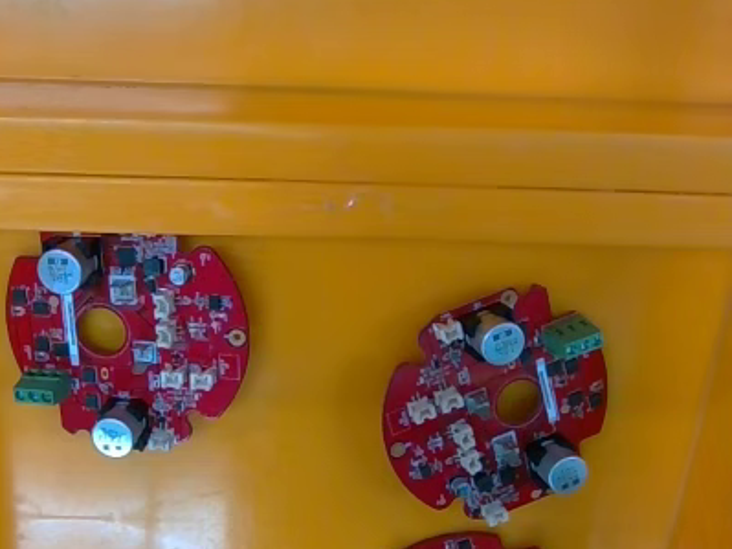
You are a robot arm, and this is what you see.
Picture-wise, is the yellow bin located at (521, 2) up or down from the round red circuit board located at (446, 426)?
up
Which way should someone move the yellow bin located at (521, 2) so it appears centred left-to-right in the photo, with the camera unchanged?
left
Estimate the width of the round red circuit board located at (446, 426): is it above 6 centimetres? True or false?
True
